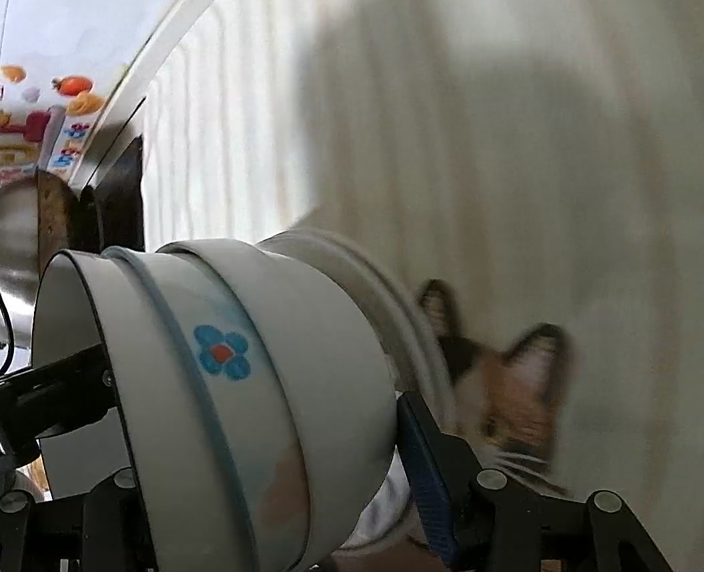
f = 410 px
Does the photo show a colourful poster?
yes
